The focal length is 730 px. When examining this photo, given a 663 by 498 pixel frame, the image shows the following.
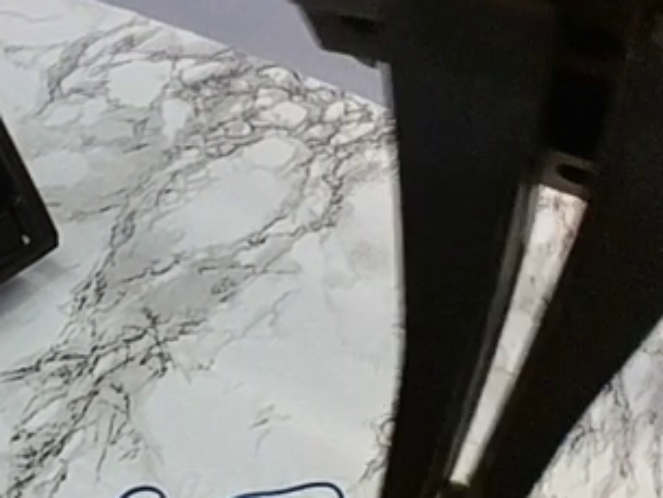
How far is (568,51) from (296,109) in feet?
1.258

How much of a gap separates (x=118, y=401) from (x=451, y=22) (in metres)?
0.252

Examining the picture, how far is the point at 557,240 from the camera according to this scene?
16.94 inches

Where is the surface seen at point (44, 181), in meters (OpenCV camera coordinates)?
(-0.152, -0.038, 0.371)

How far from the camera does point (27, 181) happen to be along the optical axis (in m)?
0.296

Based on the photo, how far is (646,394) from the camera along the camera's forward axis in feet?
1.191

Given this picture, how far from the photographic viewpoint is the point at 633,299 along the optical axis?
0.075 m

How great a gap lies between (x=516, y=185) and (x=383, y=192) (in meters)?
0.345

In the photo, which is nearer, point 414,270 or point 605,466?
point 414,270

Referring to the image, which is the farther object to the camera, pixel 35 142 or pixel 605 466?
pixel 35 142

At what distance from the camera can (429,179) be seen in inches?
3.28

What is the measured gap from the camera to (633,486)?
322mm

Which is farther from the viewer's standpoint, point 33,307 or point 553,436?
point 33,307

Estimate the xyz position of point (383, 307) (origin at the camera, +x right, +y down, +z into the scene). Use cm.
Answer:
(2.6, 2.9, 36.2)

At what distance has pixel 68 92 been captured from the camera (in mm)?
429

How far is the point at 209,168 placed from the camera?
40.5 cm

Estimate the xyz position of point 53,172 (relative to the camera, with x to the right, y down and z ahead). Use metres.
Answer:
(-0.150, -0.043, 0.377)

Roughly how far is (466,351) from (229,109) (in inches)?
15.13

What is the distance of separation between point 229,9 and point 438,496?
0.509 meters

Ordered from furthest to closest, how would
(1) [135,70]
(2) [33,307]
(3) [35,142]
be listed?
1. (1) [135,70]
2. (3) [35,142]
3. (2) [33,307]

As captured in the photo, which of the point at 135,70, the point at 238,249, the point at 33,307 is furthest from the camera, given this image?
the point at 135,70

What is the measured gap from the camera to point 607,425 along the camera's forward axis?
13.52 inches

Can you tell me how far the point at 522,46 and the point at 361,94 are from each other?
0.425m
